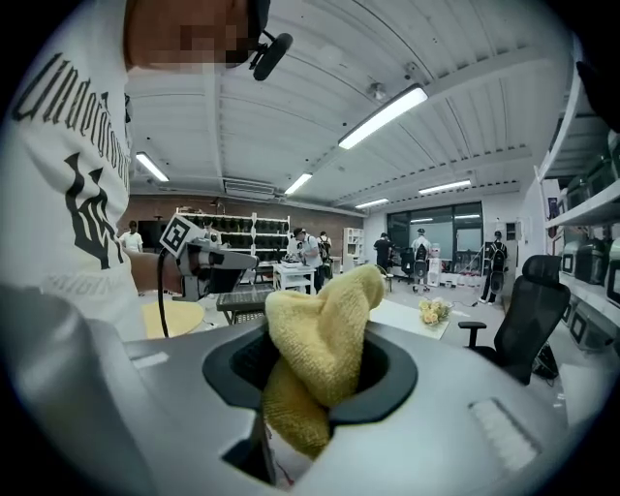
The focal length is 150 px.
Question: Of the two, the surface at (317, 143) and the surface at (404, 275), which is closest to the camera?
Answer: the surface at (317, 143)

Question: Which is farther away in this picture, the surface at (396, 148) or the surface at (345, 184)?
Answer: the surface at (345, 184)

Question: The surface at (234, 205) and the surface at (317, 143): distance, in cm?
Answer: around 303 cm

